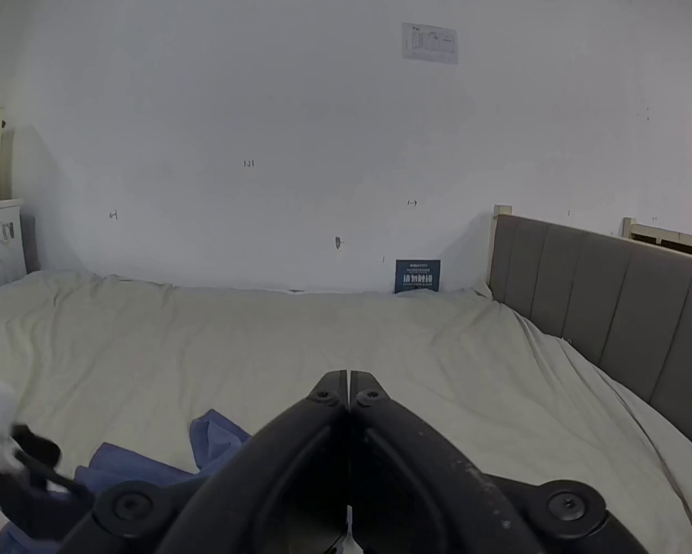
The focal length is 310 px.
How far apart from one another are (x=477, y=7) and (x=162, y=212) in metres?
1.559

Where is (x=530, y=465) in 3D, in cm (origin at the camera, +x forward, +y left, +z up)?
(35.5, -26.1, -28.3)

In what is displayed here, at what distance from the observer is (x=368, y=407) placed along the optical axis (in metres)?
0.087

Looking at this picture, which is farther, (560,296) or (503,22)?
(503,22)

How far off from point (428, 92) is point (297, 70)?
1.643ft

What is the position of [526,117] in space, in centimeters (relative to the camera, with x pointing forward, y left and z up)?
(103.0, -74.6, 63.6)

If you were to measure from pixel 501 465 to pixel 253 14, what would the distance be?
1510 millimetres

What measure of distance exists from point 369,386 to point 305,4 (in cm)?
134.4

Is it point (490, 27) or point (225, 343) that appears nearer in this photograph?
point (225, 343)

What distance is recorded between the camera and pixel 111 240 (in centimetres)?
113.1

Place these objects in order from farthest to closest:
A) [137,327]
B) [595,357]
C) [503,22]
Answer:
[503,22] > [137,327] > [595,357]

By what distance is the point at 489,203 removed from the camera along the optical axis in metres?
1.129

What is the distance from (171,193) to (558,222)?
5.338 ft

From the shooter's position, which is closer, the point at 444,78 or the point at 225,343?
the point at 225,343

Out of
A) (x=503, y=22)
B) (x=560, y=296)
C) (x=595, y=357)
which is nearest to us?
(x=595, y=357)

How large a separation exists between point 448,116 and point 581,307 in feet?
2.726

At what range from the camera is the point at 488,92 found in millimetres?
1006

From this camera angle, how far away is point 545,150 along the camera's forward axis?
1069mm

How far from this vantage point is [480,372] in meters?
0.604

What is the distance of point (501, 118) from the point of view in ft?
3.395

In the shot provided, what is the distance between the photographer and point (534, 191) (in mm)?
1116

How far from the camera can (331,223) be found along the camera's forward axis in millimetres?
1137

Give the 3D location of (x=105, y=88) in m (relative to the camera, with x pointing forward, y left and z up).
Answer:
(0.943, 1.083, 0.787)
